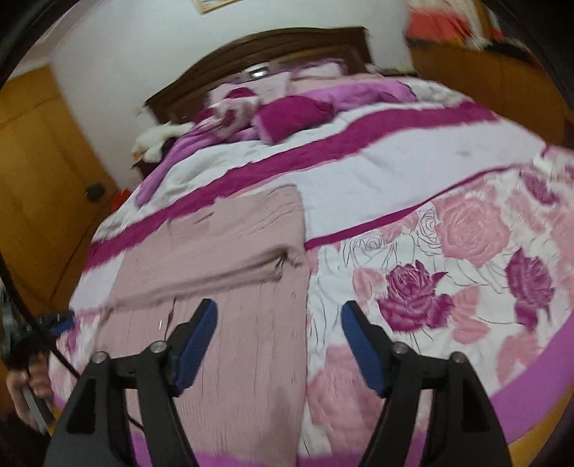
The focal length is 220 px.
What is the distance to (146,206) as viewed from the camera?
70.0cm

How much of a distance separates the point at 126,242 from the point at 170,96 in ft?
5.458

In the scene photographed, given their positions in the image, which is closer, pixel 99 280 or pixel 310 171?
pixel 310 171

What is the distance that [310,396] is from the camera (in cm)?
17.9

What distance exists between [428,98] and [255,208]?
0.696 meters

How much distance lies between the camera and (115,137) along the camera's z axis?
1663 mm

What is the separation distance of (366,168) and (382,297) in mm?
258

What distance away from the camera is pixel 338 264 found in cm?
27.2

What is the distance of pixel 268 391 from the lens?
0.193 m

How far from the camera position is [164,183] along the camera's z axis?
69.7 cm

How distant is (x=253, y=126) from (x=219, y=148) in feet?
0.527

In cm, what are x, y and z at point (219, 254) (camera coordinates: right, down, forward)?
(-10.0, 1.6, 36.6)

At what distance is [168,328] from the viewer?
290 millimetres

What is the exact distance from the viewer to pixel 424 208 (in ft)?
0.846

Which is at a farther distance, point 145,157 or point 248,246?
point 145,157

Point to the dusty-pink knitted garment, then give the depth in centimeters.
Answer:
(229, 251), 35.9 centimeters

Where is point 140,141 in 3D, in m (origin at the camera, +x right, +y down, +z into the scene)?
(-1.275, -0.955, 1.580)
